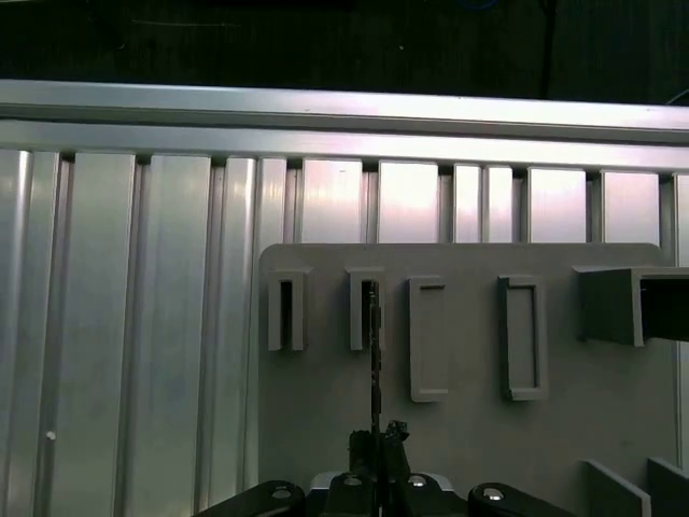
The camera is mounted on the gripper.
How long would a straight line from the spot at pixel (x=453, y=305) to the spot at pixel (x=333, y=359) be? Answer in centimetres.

7 cm.

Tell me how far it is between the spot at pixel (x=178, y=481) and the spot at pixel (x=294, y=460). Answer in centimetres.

6 cm.

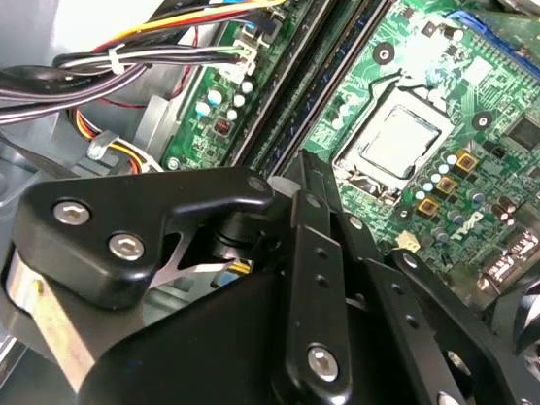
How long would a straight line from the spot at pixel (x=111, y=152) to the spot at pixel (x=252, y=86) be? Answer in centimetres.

9 cm.

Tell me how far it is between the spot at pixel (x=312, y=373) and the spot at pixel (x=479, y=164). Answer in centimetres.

23 cm.

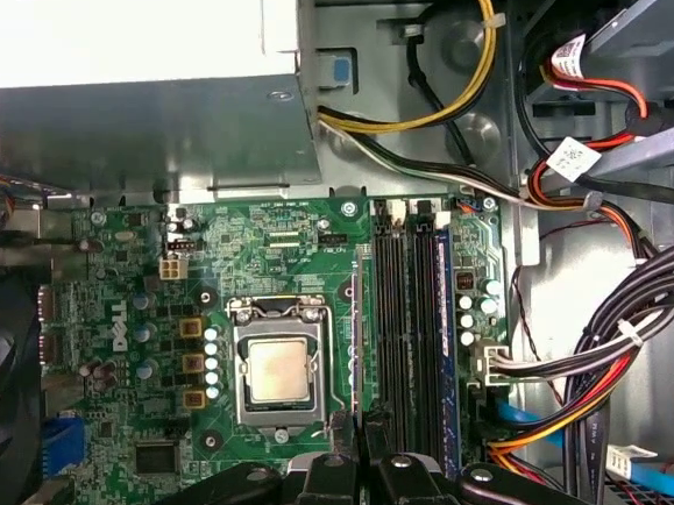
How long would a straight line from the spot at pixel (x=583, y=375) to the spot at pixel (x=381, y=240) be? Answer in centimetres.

11 cm.

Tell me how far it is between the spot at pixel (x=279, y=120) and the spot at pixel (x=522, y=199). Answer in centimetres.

14 cm.

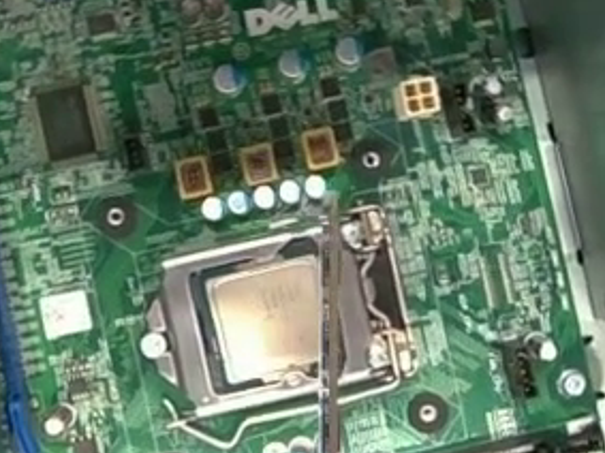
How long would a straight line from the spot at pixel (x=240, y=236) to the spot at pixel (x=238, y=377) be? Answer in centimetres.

4 cm.

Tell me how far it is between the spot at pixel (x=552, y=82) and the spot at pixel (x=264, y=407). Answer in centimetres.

13 cm.

